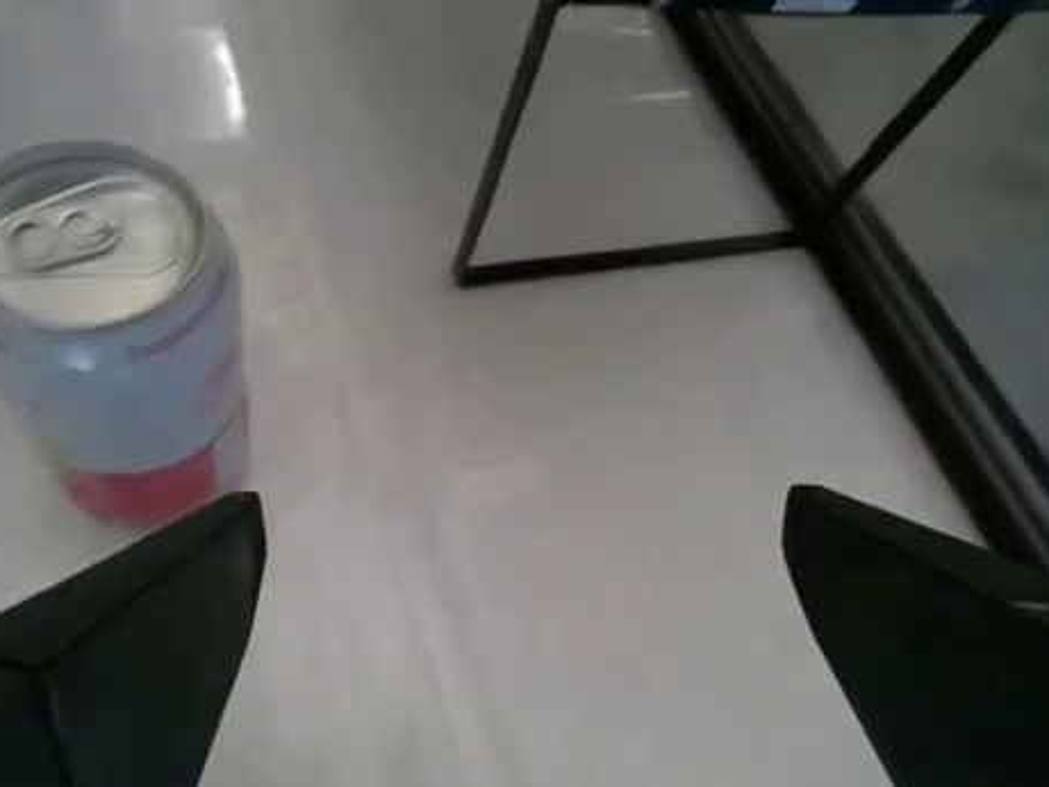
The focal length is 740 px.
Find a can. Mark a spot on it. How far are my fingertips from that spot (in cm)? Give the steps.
Where the fingertips would meet: at (529, 534), depth: about 10.9 cm
Can: at (92, 292), depth: about 15.7 cm
Forward = object depth - fingertip depth = 15.7 - 10.9 = 4.8 cm
Right of the fingertips: about -8.8 cm
Down from the fingertips: about -4.3 cm
Straight-line distance = sqrt(forward^2 + right^2 + down^2) = sqrt(4.8^2 + (-8.8)^2 + (-4.3)^2) = 10.9 cm
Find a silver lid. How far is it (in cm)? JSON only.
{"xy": [78, 237], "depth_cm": 15.9}
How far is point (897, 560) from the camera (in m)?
0.084
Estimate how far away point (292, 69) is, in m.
0.373
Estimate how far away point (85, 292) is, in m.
0.157
